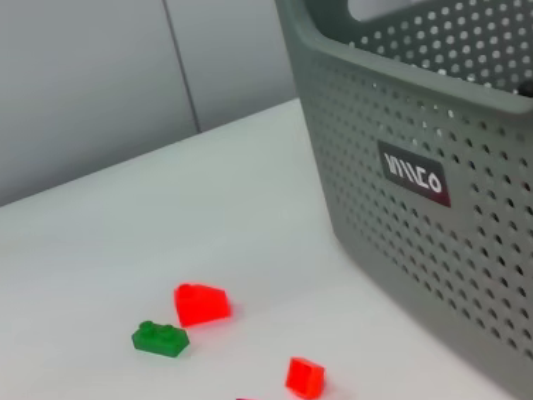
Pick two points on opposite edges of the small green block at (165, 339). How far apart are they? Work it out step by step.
Actual span ≈ 3.6 cm
Edges: (133, 333), (188, 344)
Span in pixels = √((188 - 133)² + (344 - 333)²) = 56 px
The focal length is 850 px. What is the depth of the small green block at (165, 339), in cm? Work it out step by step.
Distance = focal length × actual span / span in pixels = 850 × 3.6 / 56 = 54.6 cm
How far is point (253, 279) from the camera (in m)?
0.567
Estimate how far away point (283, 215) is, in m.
0.639
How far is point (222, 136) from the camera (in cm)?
82.9
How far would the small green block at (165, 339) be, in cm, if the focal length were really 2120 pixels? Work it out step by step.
Distance = focal length × actual span / span in pixels = 2120 × 3.6 / 56 = 136.3 cm
